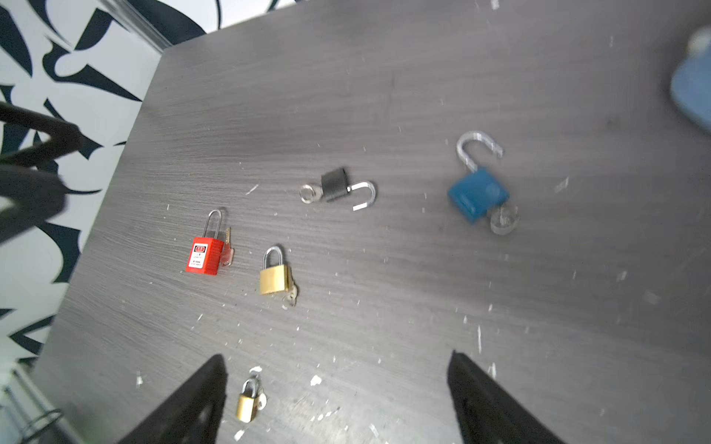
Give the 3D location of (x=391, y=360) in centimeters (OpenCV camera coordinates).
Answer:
(4.7, 11.4, 22.2)

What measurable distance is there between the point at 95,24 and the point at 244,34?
1.226ft

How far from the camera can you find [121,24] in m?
0.595

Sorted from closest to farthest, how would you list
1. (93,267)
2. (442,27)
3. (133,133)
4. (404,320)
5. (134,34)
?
1. (404,320)
2. (442,27)
3. (93,267)
4. (133,133)
5. (134,34)

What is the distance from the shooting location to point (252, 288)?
308 mm

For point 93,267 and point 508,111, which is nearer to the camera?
point 508,111

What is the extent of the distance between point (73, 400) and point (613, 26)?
0.818 metres

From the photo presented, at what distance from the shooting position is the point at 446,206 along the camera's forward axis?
0.239 meters

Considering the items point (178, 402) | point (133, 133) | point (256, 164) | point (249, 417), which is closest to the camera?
point (178, 402)

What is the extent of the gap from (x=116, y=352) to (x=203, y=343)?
0.629 ft

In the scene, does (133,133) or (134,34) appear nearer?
(133,133)

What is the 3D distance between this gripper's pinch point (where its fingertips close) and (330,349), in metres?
0.167

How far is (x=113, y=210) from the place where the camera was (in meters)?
0.510

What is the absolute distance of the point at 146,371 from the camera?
1.133 ft

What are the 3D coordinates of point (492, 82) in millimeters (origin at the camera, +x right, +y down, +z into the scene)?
(157, -136, 255)

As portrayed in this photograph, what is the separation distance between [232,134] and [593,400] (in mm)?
494

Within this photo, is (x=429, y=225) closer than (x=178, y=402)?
No

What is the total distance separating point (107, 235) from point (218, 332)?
373mm

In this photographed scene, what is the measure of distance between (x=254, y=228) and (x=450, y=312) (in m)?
0.249

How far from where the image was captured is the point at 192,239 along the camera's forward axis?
1.253 ft

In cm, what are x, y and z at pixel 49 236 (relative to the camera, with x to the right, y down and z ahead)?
(-61.3, 2.5, 52.7)

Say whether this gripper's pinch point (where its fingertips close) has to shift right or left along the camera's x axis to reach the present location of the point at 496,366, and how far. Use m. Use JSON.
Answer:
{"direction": "right", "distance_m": 0.121}

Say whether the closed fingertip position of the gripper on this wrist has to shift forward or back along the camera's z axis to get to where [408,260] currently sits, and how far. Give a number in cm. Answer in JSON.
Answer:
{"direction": "forward", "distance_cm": 14.6}

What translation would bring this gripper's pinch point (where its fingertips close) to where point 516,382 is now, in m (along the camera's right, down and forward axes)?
(0.132, 0.059, 0.089)

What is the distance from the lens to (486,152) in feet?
0.781

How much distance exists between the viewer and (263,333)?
0.933 ft

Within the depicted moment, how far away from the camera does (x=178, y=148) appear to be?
47.3 cm
